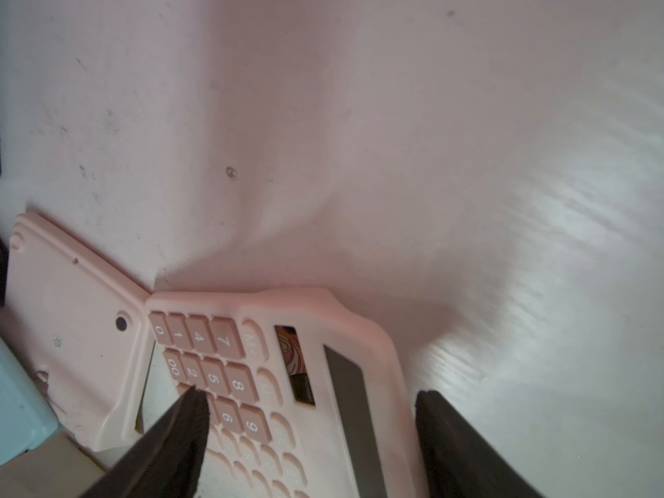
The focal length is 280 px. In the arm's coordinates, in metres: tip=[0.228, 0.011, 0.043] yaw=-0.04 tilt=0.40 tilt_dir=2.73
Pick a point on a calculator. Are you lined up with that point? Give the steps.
Calculator: at (233, 345)
Where the gripper would land: (318, 407)
Error right in the picture ~ -0.038 m
Error up in the picture ~ 0.009 m
Picture right, in the arm's axes = (cos(yaw), sin(yaw)) = (cos(-0.04), sin(-0.04)) = (0.999, -0.040)
Picture up, in the arm's axes = (-sin(yaw), cos(yaw)) = (0.040, 0.999)
Move = error right * picture right + error up * picture up = -0.038 * (0.999, -0.040) + 0.009 * (0.040, 0.999) = (-0.038, 0.011) m
New position = tip + move = (0.228, 0.011) + (-0.038, 0.011) = (0.190, 0.022) m
Length of the move = sqrt((-0.038)**2 + 0.011**2) = 0.040 m
Lined up (within 0.02 m)? 0.040 >= 0.02, so no
